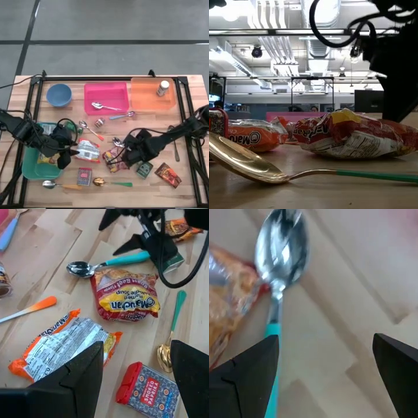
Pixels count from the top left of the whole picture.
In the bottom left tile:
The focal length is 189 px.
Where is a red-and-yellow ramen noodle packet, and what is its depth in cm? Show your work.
Position in the image: (126, 299)
Endpoints: (93, 294), (157, 294)
Size in the image = 157 − 93 = 64 px
True size ≈ 11.7 cm
Distance = focal length × true size ÷ size in the image = 189 × 11.7 ÷ 64 = 34.6 cm
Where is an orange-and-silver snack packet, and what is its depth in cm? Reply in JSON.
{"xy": [66, 344], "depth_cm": 27.0}
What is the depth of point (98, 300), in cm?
33.1
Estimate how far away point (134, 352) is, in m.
0.340
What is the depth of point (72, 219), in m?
0.412
